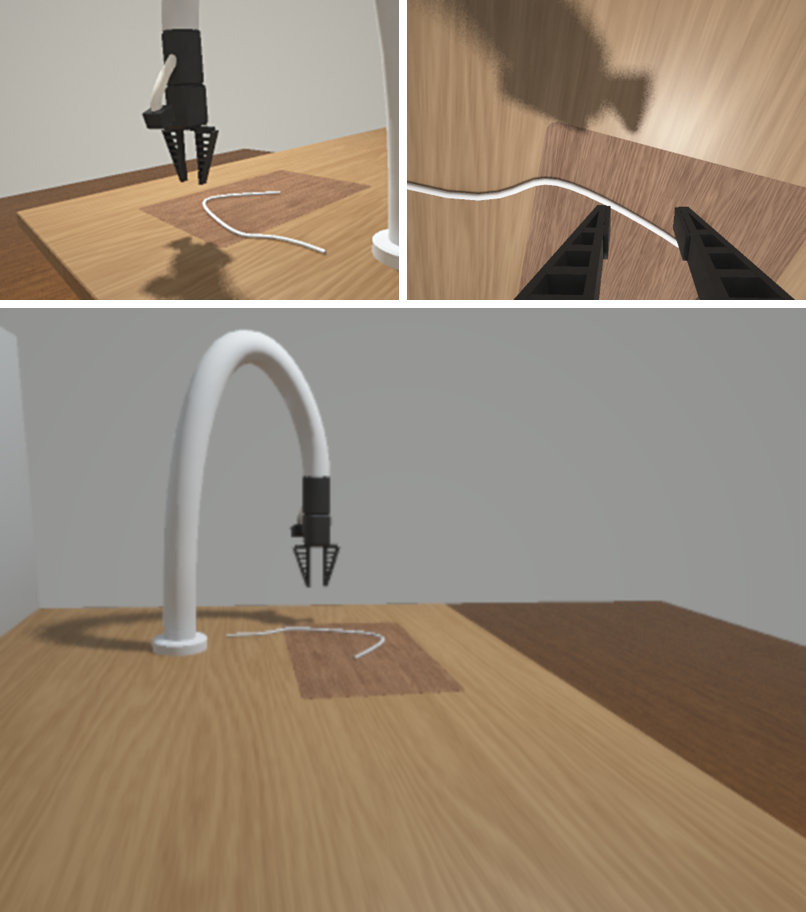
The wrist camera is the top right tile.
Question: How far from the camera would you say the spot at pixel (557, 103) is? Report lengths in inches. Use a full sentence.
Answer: Seen from the camera, the spot at pixel (557, 103) lies at a depth of 7.0 inches.

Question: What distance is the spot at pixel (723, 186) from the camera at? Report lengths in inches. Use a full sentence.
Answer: The picture puts the spot at pixel (723, 186) at a depth of 7.6 inches.

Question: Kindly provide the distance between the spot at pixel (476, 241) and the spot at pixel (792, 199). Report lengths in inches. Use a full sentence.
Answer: The actual distance between the spot at pixel (476, 241) and the spot at pixel (792, 199) is close to 11.3 inches.

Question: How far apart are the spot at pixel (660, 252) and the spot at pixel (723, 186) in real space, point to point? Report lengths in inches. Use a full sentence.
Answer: The distance of the spot at pixel (660, 252) from the spot at pixel (723, 186) is about 3.4 inches.

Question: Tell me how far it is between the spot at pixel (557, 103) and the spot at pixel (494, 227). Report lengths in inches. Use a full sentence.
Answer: From the spot at pixel (557, 103) to the spot at pixel (494, 227) it is 5.2 inches.

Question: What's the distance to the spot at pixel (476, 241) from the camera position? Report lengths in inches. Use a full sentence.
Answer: The scene depth at the spot at pixel (476, 241) is 9.0 inches.

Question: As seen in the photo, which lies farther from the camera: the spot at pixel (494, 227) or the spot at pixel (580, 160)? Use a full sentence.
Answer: Looking at the spot at pixel (494, 227) and the spot at pixel (580, 160), the one further back is the spot at pixel (494, 227).

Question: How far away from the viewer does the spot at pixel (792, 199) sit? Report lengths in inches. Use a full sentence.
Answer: As far as I can tell, the spot at pixel (792, 199) is 7.6 inches from the camera.

